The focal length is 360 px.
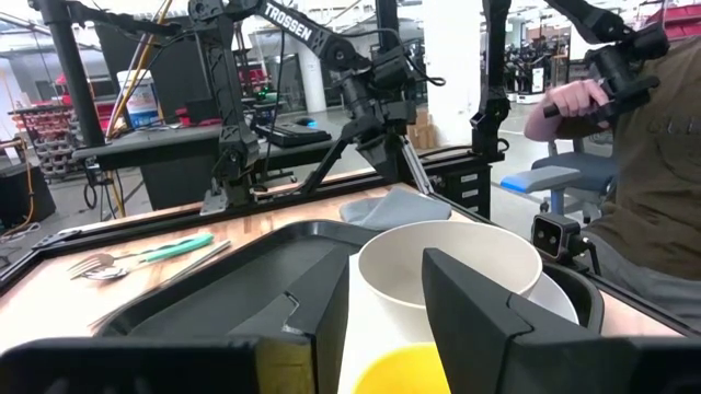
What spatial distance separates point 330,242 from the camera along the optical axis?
1.898ft

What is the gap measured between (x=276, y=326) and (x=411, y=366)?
17.1cm

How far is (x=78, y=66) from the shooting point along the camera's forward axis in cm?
96.4

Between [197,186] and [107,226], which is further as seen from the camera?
[197,186]

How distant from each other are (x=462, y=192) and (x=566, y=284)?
0.538m

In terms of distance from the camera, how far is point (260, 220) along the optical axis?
0.712m

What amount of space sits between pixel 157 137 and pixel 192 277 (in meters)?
0.768

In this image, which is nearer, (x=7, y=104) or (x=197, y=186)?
(x=197, y=186)

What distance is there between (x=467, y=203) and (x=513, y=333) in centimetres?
88.9

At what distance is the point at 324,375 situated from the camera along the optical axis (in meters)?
0.067

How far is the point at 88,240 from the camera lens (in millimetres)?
682

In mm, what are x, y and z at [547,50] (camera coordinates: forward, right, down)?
(4112, 2264, -1754)

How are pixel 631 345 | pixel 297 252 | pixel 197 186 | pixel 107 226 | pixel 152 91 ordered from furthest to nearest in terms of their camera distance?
pixel 197 186 → pixel 152 91 → pixel 107 226 → pixel 297 252 → pixel 631 345

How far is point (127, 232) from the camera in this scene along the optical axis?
69.6 cm

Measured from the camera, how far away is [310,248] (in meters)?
0.563

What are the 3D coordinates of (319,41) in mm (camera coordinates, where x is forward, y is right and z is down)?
(609, -59, -275)

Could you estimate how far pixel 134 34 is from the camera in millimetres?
1123

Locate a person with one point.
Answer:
[646, 130]
